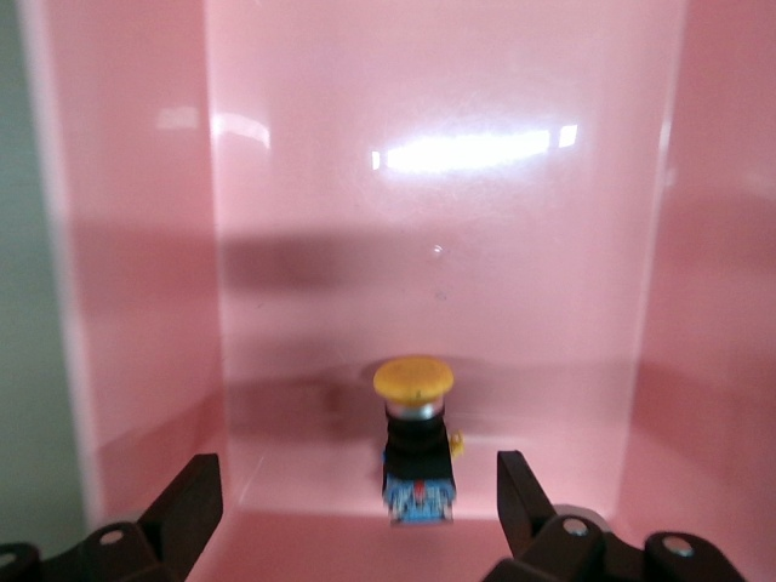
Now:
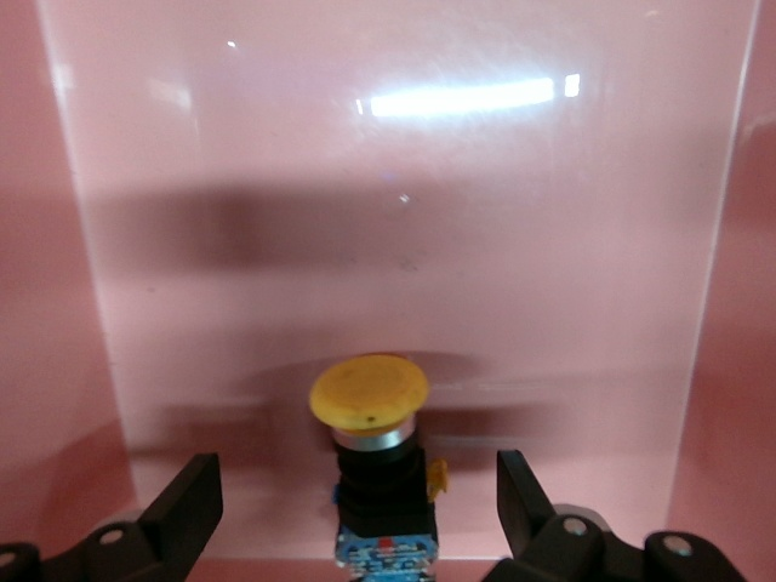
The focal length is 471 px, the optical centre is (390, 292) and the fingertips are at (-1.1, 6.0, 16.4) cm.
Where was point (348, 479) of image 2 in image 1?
[395, 440]
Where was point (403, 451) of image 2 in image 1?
[434, 422]
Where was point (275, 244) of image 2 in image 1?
[350, 277]
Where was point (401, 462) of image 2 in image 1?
[433, 430]
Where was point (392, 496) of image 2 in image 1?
[425, 454]
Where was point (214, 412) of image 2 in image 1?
[297, 392]
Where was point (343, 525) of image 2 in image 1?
[389, 473]
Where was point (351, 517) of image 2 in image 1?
[395, 468]
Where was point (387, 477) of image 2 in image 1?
[422, 439]
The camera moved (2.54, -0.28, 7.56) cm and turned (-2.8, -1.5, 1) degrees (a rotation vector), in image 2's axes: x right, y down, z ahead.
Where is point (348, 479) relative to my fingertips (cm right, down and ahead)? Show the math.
In image 1: (395, 440)
Lens distortion: small
With the camera's turn undone = (395, 440) rotated by (2.8, 1.5, -1) degrees = (410, 415)
Parallax in y = 415 - 479 = -64 px
Pixels from centre = 415 - 292 = 123 px
Depth = (focal length * move down - pixels from centre * move ahead) / parallax = (471 * (-0.28) - 123 * 7.56) / (-64) = (-131.88 - 929.88) / (-64) = -1061.76 / (-64) = 16.6 cm
Right of the camera = (x - centre x) * depth / focal length = (348 - 390) * 16.6 / 471 = -1.5 cm
Down from the camera = (y - centre y) * depth / focal length = (479 - 292) * 16.6 / 471 = 6.6 cm
From the fingertips = (right, down, depth) - fingertips = (-1.5, 6.6, 16.6) - (-1.1, 6.0, 16.4) = (-0.4, 0.6, 0.2) cm
Between the fingers? yes
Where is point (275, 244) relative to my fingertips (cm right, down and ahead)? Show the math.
In image 1: (350, 277)
Lens distortion: small
With the camera's turn undone = (350, 277) rotated by (2.8, 1.5, -1) degrees = (362, 255)
Parallax in x = 362 - 275 = 87 px
Pixels from centre = 362 - 390 = -28 px
Depth = (focal length * move right - pixels from centre * move ahead) / parallax = (471 * 2.54 - (-28) * 7.56) / 87 = (1196.34 - (-211.68)) / 87 = 1408.02 / 87 = 16.2 cm
Right of the camera = (x - centre x) * depth / focal length = (275 - 390) * 16.2 / 471 = -4.0 cm
Down from the camera = (y - centre y) * depth / focal length = (244 - 292) * 16.2 / 471 = -1.7 cm
From the fingertips = (right, down, depth) - fingertips = (-4.0, -1.7, 16.2) - (-1.1, 6.0, 16.4) = (-2.9, -7.7, -0.2) cm
Between the fingers? no
